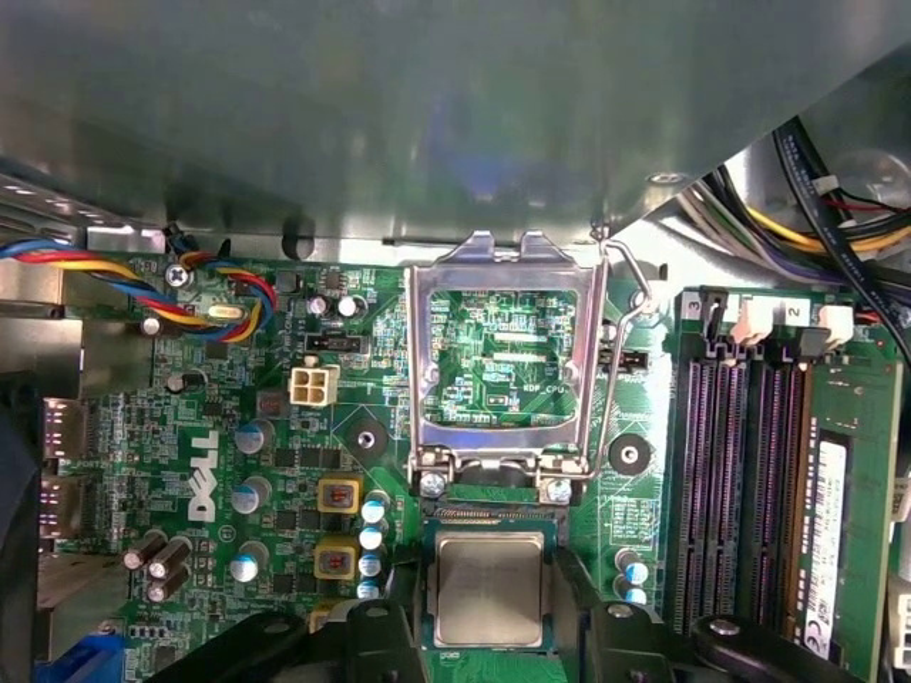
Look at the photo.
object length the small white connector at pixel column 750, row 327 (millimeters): 12
